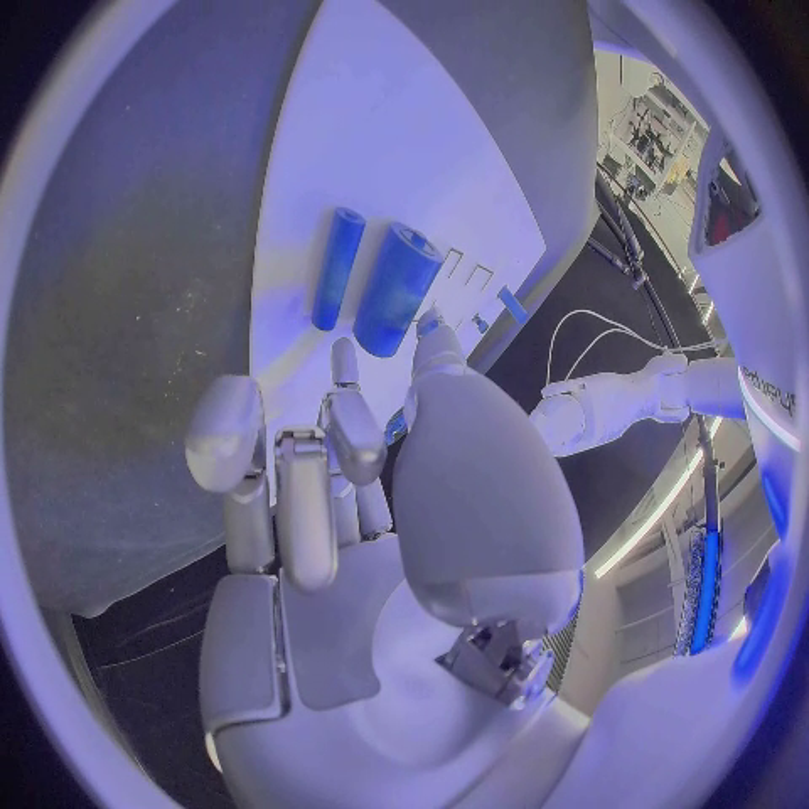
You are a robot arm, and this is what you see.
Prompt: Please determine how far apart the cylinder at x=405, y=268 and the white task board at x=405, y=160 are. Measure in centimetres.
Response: 4.4 centimetres

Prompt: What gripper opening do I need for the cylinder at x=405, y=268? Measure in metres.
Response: 0.030 metres

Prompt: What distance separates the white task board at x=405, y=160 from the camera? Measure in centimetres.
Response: 8.4 centimetres

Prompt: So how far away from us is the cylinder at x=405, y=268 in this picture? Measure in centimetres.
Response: 10.6 centimetres

